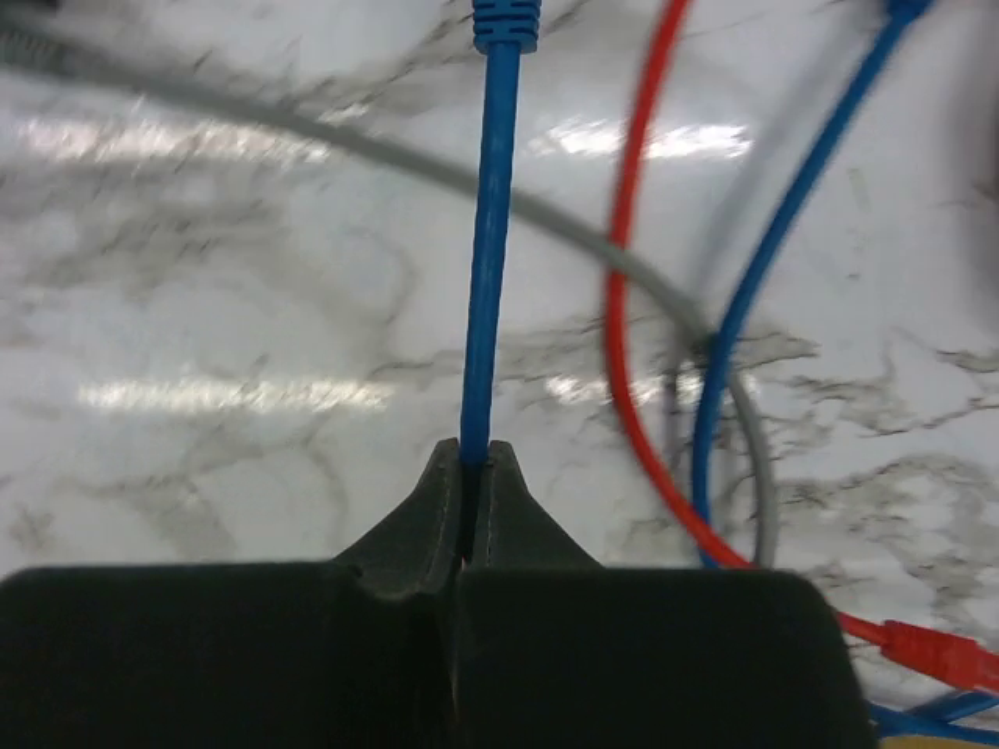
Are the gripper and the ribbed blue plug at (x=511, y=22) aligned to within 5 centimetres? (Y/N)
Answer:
N
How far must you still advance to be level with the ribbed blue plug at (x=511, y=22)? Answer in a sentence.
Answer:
Looking down the gripper's axis, the fingertips are behind the ribbed blue plug at (x=511, y=22) by 44 millimetres.
